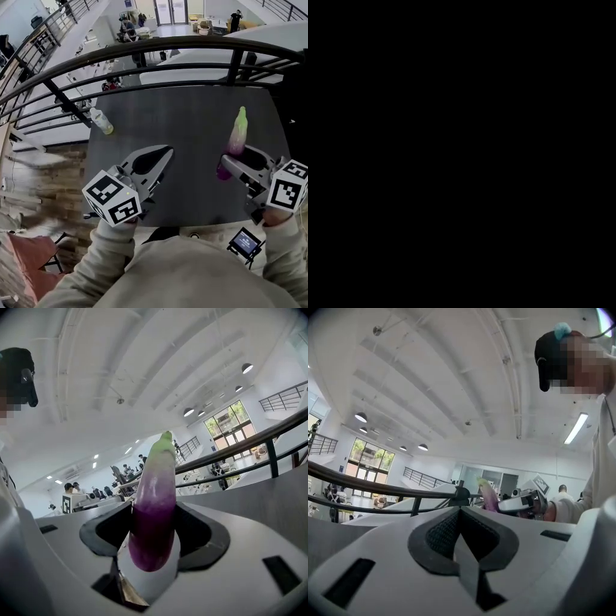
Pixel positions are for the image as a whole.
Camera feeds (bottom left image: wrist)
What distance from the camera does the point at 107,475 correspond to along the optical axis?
641.9 centimetres

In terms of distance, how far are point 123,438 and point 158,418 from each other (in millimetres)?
2646

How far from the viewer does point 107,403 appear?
8.286 ft

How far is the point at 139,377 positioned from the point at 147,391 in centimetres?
85.2

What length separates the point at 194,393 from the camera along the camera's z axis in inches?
175.21

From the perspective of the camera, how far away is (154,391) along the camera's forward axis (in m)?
3.295

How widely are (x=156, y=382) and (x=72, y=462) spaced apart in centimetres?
395.1

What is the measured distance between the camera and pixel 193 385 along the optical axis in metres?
3.705

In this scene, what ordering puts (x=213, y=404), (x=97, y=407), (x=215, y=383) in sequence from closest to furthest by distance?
1. (x=97, y=407)
2. (x=215, y=383)
3. (x=213, y=404)

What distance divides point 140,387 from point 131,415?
1.199 meters

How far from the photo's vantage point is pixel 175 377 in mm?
2922

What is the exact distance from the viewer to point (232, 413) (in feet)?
16.085

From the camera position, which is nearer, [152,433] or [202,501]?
[202,501]

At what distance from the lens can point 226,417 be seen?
208.33 inches

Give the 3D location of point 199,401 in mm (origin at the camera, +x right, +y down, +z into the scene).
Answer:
(3131, -4173, 5084)

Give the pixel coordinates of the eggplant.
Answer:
(154, 501)

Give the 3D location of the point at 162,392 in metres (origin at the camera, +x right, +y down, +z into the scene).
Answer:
(0.410, -3.269, 3.599)
